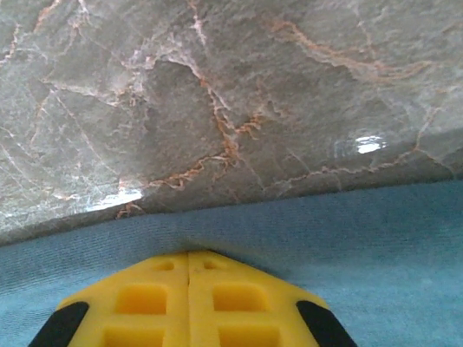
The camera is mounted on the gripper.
In the left-right direction, how far is the blue cloth at (361, 234) from the fingers? Roughly is fine.

0.04 metres to the right

In the gripper's frame of reference, is the blue cloth at (361, 234) up or down from the jaws' axis, and how much? Roughly is fine.

0.02 metres up

what is distance of the blue cloth at (361, 234) to the camera
Roughly is fine.

Roughly 0.07 metres

